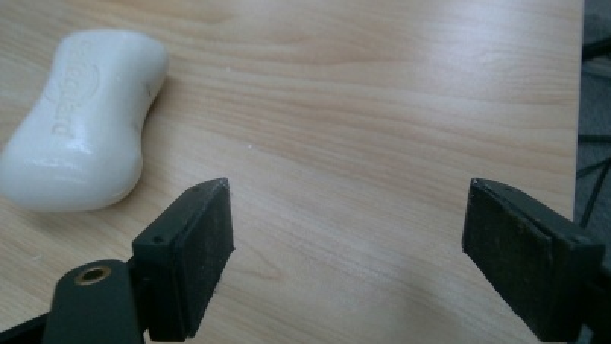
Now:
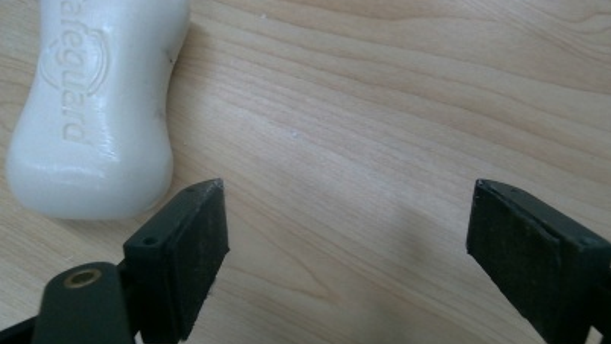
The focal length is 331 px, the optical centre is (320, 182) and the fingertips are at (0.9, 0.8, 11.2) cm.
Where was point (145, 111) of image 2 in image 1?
[122, 120]
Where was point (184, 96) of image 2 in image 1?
[159, 125]
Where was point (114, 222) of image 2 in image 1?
[79, 219]
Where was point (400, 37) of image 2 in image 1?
[336, 75]
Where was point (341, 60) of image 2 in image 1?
[289, 92]
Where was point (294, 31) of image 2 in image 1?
[251, 76]
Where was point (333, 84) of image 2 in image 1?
[282, 109]
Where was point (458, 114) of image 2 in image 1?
[387, 124]
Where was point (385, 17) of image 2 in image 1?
[323, 63]
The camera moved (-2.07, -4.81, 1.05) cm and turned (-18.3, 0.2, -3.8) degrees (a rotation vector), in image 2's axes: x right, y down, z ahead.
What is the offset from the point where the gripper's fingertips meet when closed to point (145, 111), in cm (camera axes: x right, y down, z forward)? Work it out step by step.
Same point in image 1: (122, 120)
Lens distortion: small
With the camera's turn undone = (122, 120) rotated by (18.3, -0.2, 3.8) degrees = (103, -17)
Parallax in y = -17 - 111 = -128 px
Pixels from centre = -17 - 182 = -199 px
Depth = (focal length * move down - pixels from centre * move ahead) / parallax = (331 * (-4.81) - (-199) * 1.05) / (-128) = (-1592.11 - (-208.95)) / (-128) = -1383.16 / (-128) = 10.8 cm
Right of the camera = (x - centre x) * depth / focal length = (145 - 320) * 10.8 / 331 = -5.7 cm
Down from the camera = (y - centre y) * depth / focal length = (111 - 182) * 10.8 / 331 = -2.3 cm
Offset = (right, down, depth) - fingertips = (-5.7, -2.3, 10.8) - (0.9, 0.8, 11.2) = (-6.6, -3.1, -0.4) cm
Would closing now pinch that exact spot? no
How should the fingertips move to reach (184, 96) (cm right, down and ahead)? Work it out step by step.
Same point in image 1: (159, 125)
Lens distortion: small
With the camera's turn undone = (159, 125) rotated by (18.3, -0.2, 3.8) degrees = (146, -7)
Parallax in y = -7 - 96 = -103 px
Pixels from centre = -7 - 182 = -189 px
Depth = (focal length * move down - pixels from centre * move ahead) / parallax = (331 * (-4.81) - (-189) * 1.05) / (-103) = (-1592.11 - (-198.45)) / (-103) = -1393.66 / (-103) = 13.5 cm
Right of the camera = (x - centre x) * depth / focal length = (184 - 320) * 13.5 / 331 = -5.5 cm
Down from the camera = (y - centre y) * depth / focal length = (96 - 182) * 13.5 / 331 = -3.5 cm
Offset = (right, down, depth) - fingertips = (-5.5, -3.5, 13.5) - (0.9, 0.8, 11.2) = (-6.4, -4.3, 2.3) cm
Would closing now pinch that exact spot? no
